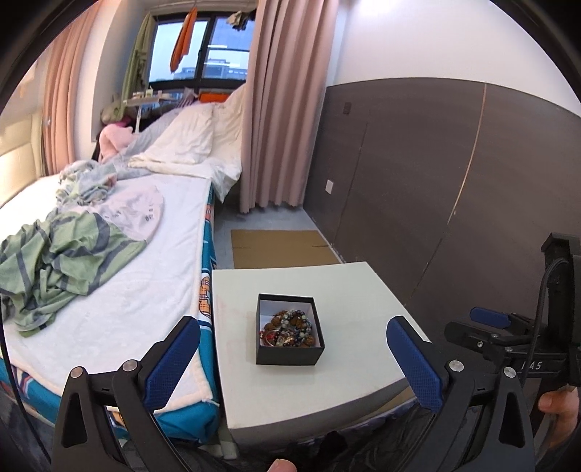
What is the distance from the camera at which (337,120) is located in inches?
56.65

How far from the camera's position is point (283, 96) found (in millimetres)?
1404

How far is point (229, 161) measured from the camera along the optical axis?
1497 mm

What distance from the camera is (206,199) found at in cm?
89.3

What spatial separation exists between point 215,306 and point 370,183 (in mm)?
1076

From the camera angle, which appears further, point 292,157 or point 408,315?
point 292,157

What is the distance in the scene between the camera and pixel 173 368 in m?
0.08

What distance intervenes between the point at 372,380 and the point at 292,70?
1.91m

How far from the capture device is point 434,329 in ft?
2.45

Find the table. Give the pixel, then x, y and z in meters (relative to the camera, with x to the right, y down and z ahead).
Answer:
(362, 290), at (0.182, 0.098, 0.547)

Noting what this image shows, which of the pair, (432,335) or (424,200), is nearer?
(432,335)

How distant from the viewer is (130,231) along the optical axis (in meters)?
0.55

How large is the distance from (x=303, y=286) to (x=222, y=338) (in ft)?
0.77

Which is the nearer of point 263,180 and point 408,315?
point 408,315

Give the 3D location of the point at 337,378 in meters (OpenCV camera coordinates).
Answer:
(0.078, 0.217, 0.336)

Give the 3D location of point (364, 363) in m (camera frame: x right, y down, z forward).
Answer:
(0.136, 0.208, 0.367)

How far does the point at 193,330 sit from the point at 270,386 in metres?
0.26

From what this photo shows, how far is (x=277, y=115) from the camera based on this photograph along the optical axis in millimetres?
1480
